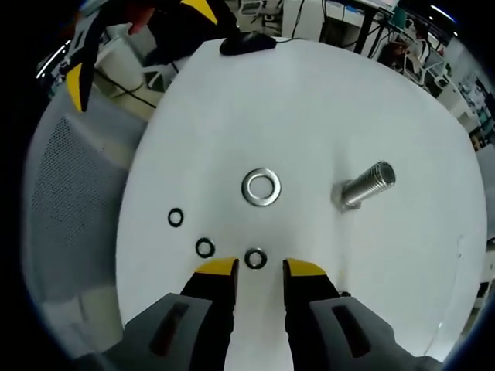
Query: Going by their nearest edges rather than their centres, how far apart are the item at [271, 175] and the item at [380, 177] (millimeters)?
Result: approx. 52 millimetres
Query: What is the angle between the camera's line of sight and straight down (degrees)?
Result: approx. 19 deg
